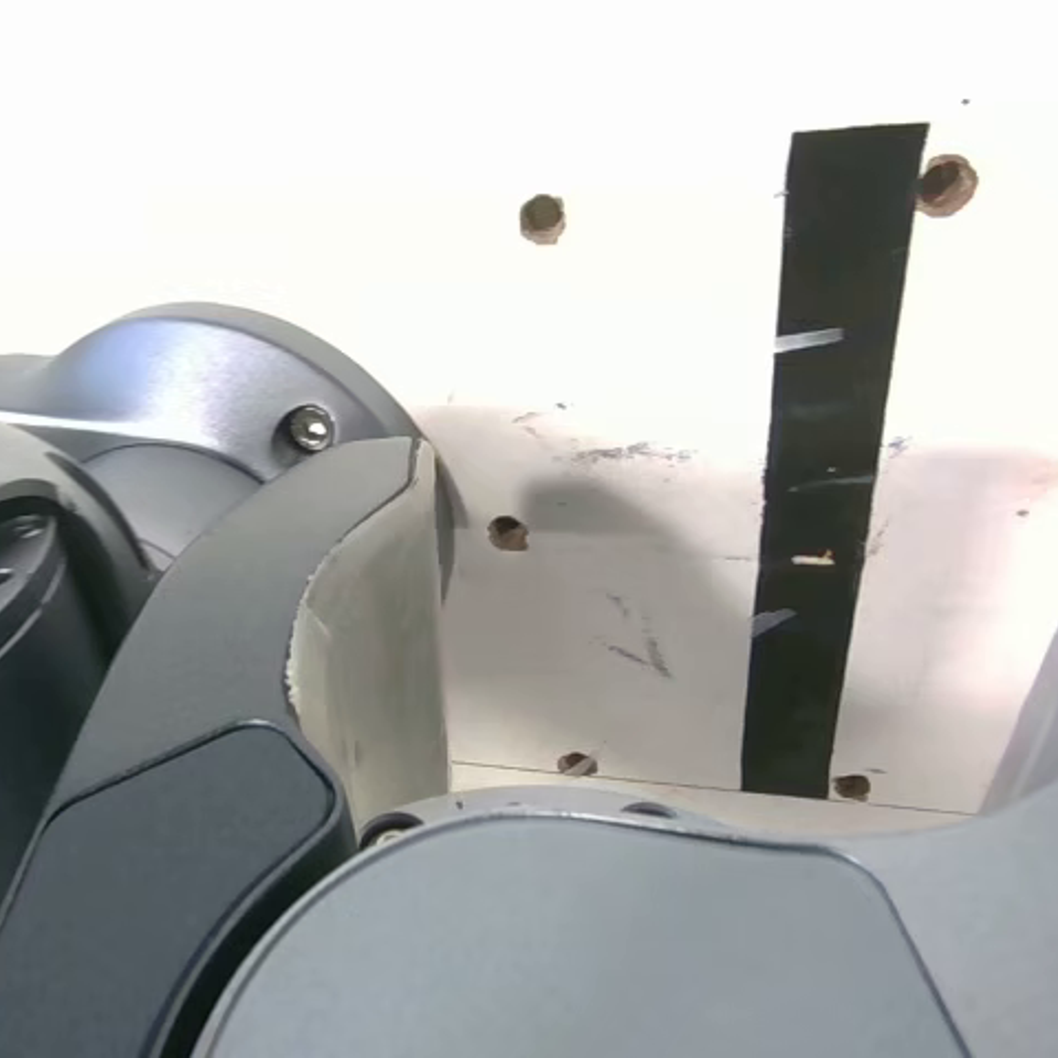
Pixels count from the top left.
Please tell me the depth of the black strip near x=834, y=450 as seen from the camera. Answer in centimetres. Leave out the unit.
16.4
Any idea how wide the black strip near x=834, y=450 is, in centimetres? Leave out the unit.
2.0
